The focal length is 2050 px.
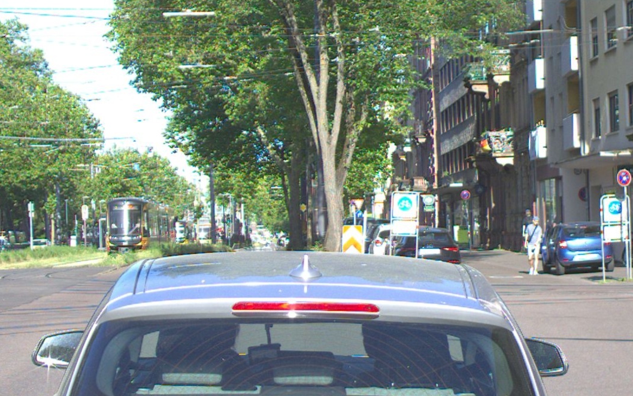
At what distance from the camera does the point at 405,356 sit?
231 inches

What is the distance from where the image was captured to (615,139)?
71.2 metres

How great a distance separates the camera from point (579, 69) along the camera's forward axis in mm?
79194

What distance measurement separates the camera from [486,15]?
6479cm

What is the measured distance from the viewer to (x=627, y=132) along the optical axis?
226 feet

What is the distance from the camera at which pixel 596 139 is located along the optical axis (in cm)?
7373
